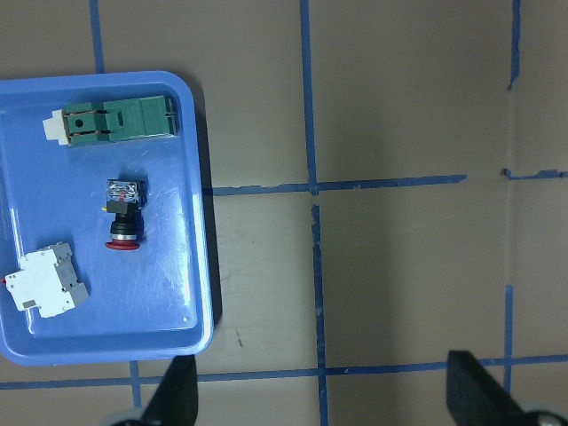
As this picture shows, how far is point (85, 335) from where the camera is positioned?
20.32 inches

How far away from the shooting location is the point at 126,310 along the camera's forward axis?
0.513 metres

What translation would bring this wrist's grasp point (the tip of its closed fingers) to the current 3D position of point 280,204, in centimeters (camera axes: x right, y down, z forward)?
(-2.0, -7.0, 33.6)

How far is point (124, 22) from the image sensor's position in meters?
0.467

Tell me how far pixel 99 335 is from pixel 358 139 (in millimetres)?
401

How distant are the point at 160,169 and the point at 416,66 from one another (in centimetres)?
32.3

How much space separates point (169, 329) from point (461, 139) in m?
0.426

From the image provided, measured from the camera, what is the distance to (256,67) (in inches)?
18.69

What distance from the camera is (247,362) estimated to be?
1.719ft

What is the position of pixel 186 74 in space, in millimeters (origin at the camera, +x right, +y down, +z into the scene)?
(-115, -162, 475)

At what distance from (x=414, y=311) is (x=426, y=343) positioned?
0.044 m

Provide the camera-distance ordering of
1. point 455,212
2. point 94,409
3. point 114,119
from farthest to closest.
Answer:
point 94,409 → point 455,212 → point 114,119

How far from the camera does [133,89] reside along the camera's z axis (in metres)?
0.456

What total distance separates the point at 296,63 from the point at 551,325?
455 millimetres

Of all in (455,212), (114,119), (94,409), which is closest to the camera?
(114,119)

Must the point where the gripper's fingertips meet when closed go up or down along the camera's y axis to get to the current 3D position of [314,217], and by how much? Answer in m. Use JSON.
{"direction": "up", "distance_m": 0.054}

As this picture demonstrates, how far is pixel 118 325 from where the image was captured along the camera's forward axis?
0.515m

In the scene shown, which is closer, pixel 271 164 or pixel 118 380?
pixel 271 164

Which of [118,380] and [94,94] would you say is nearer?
[94,94]

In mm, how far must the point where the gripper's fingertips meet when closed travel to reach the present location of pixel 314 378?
398

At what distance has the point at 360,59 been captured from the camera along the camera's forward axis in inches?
18.68

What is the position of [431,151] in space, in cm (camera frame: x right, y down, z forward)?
(17.3, -7.5, 48.9)

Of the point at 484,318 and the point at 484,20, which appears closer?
the point at 484,20

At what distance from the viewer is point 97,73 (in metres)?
0.474

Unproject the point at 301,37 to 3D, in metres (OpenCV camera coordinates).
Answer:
(0.017, -0.203, 0.471)

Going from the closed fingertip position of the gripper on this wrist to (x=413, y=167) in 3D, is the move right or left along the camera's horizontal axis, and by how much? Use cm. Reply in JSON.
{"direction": "right", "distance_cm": 13.9}

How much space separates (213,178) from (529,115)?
1.251 feet
